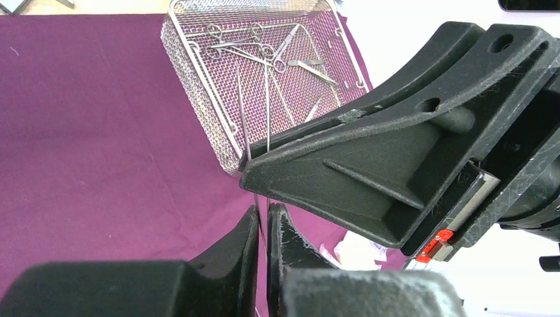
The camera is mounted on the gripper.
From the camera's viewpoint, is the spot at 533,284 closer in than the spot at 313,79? no
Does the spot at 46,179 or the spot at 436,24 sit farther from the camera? the spot at 436,24
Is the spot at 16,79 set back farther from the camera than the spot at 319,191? yes
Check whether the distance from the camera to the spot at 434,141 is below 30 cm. yes
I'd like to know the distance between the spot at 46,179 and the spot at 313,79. roughly 45.8 cm
